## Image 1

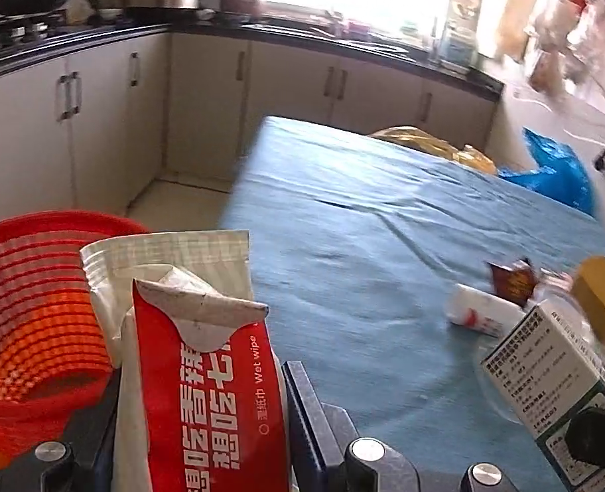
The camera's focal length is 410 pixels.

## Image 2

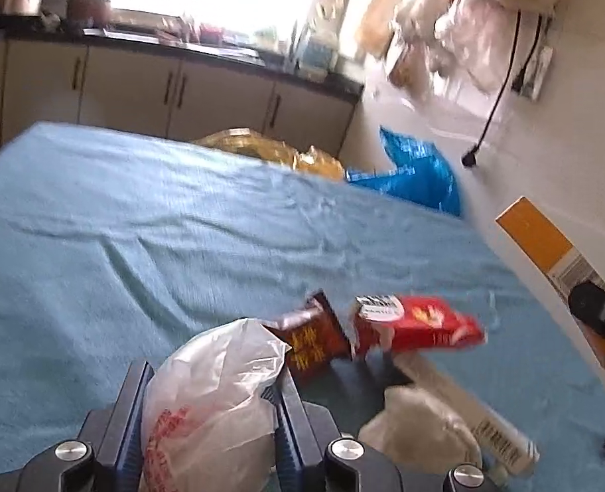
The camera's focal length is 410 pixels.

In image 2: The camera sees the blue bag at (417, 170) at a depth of 0.971 meters.
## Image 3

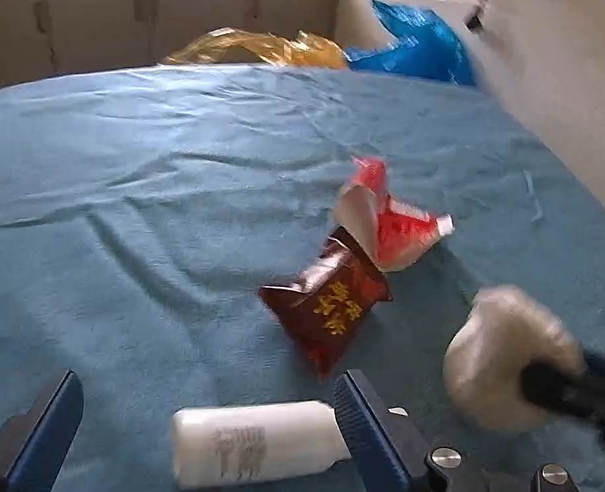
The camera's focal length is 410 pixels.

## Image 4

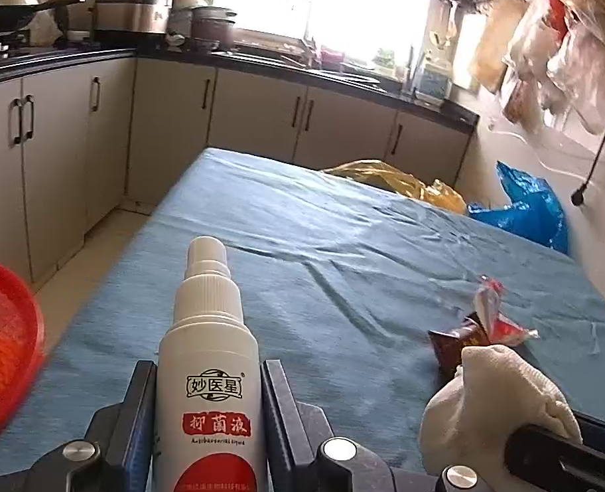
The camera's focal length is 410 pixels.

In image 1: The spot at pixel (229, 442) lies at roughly 0.085 meters from the camera.
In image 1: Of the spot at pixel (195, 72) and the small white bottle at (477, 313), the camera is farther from the spot at pixel (195, 72).
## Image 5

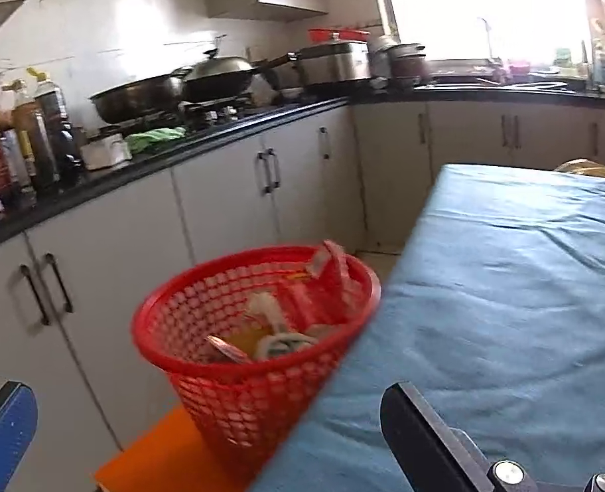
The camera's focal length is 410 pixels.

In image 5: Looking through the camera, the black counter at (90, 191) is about 0.711 meters away.
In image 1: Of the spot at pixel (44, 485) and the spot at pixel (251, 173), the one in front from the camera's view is the spot at pixel (44, 485).
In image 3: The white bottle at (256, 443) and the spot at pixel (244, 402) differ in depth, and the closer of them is the white bottle at (256, 443).
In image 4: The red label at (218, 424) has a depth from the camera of 0.089 meters.
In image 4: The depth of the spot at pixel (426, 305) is 0.367 meters.
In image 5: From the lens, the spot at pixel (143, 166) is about 0.825 meters away.
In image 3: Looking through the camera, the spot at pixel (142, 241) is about 0.231 meters away.
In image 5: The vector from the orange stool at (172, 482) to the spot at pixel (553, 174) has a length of 0.719 meters.
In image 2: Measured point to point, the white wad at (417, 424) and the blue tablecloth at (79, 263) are 0.230 meters apart.
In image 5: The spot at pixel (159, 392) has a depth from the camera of 0.934 meters.
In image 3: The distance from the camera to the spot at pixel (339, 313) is 0.190 meters.
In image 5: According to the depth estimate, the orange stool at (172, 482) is 0.354 meters from the camera.
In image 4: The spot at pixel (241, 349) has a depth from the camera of 0.107 meters.
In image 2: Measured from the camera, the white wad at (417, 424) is 0.180 meters away.
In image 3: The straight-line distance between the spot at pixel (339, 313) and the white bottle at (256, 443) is 0.077 meters.
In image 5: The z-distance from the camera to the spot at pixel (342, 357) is 0.271 meters.
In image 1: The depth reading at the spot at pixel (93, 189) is 1.230 meters.
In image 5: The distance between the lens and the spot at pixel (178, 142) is 0.970 meters.
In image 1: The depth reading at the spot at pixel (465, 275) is 0.372 meters.
